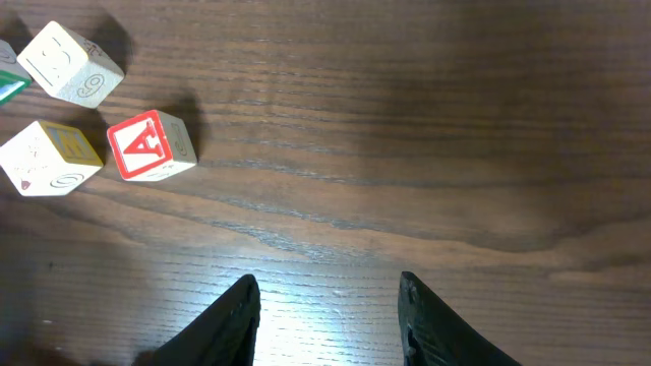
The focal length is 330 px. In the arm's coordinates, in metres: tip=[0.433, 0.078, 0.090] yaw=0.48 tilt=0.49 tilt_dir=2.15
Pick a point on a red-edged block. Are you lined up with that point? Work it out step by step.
Red-edged block: at (148, 138)
Going straight down, the gripper lands at: (332, 251)
Offset right in the image ~ -0.094 m
Offset up in the image ~ 0.061 m
Image right, in the arm's axes = (cos(yaw), sin(yaw)) = (cos(0.48), sin(0.48)) = (0.887, 0.462)
Image up, in the arm's axes = (-sin(yaw), cos(yaw)) = (-0.462, 0.887)
Move = offset right * image right + offset up * image up = -0.094 * (0.887, 0.462) + 0.061 * (-0.462, 0.887) = (-0.112, 0.011) m
Target = tip + move = (0.433, 0.078) + (-0.112, 0.011) = (0.321, 0.089) m
Length of the move = sqrt((-0.112)**2 + 0.011**2) = 0.113 m
Lined up (within 0.02 m)? 0.113 >= 0.02, so no
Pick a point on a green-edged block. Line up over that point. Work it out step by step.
Green-edged block: at (18, 81)
Going straight down, the gripper lands at: (332, 251)
Offset right in the image ~ -0.192 m
Offset up in the image ~ 0.101 m
Image right, in the arm's axes = (cos(yaw), sin(yaw)) = (cos(0.48), sin(0.48)) = (0.887, 0.462)
Image up, in the arm's axes = (-sin(yaw), cos(yaw)) = (-0.462, 0.887)
Move = offset right * image right + offset up * image up = -0.192 * (0.887, 0.462) + 0.101 * (-0.462, 0.887) = (-0.217, 0.001) m
Target = tip + move = (0.433, 0.078) + (-0.217, 0.001) = (0.216, 0.079) m
Length of the move = sqrt((-0.217)**2 + 0.001**2) = 0.217 m
Lined up to begin with (within 0.02 m)? 0.217 >= 0.02, so no
